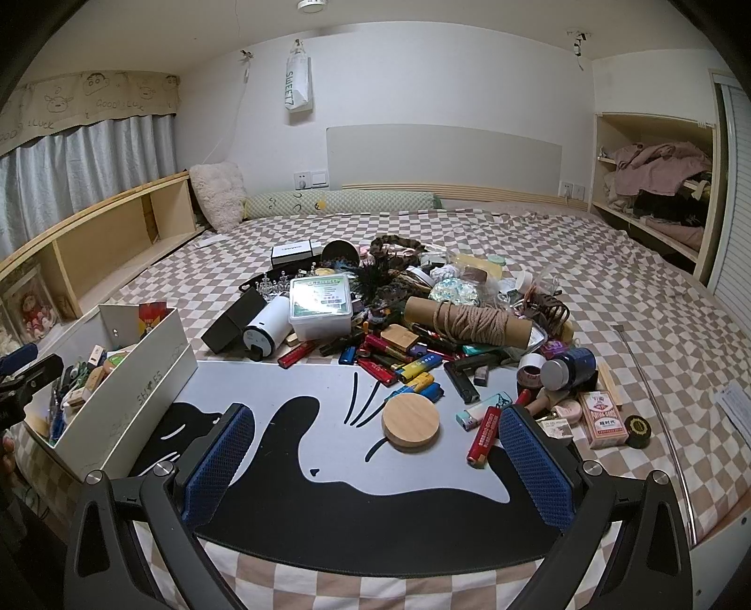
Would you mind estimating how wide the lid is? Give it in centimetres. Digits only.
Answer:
6.8
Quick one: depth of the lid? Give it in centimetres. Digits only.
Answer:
31.6
